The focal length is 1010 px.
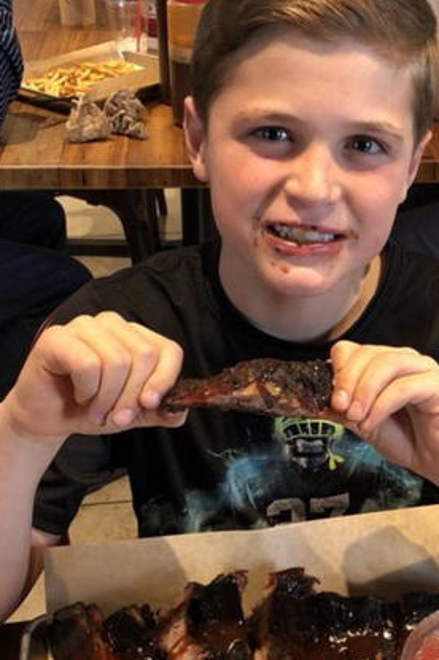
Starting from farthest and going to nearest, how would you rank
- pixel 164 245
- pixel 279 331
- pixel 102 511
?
pixel 164 245 → pixel 102 511 → pixel 279 331

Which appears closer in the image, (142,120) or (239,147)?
(239,147)

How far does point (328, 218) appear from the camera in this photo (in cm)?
107

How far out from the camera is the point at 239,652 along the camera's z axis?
3.10 feet

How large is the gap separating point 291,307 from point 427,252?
1187 mm

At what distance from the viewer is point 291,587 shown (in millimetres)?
991

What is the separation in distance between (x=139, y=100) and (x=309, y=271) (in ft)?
4.21

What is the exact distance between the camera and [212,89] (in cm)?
115

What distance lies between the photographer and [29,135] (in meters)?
2.16

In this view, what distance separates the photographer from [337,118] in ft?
3.44

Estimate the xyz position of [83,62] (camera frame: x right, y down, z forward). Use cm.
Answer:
(-34, -67, 256)

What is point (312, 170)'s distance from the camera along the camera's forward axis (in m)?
1.05

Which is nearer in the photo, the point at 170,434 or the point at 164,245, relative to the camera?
the point at 170,434

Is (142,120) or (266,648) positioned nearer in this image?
(266,648)

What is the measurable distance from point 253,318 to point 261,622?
420 millimetres

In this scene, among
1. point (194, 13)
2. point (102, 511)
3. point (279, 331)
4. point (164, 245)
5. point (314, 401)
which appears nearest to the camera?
point (314, 401)

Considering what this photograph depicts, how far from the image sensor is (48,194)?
2.87m

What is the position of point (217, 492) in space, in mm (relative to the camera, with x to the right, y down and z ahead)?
(-3, 212, 1315)

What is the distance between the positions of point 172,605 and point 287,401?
26 cm

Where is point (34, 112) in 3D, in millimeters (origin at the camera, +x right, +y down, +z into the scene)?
(-414, -488, 2303)

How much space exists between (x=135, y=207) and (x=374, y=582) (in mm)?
2268

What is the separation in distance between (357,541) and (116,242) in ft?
9.42

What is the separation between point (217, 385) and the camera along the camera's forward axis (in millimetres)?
962
